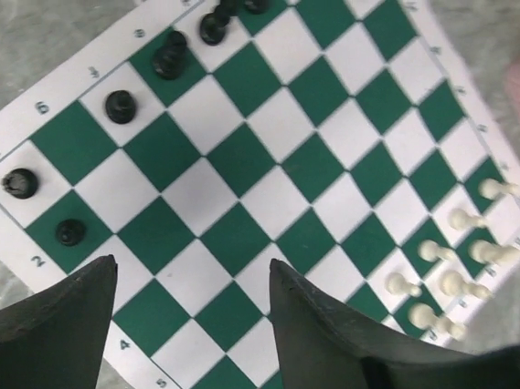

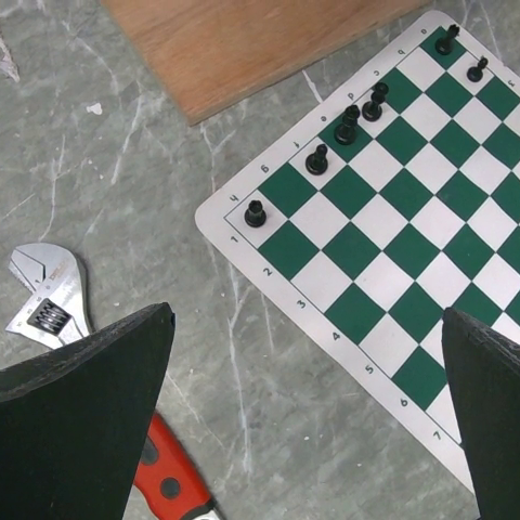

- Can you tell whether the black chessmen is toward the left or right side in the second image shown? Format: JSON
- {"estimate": "right"}
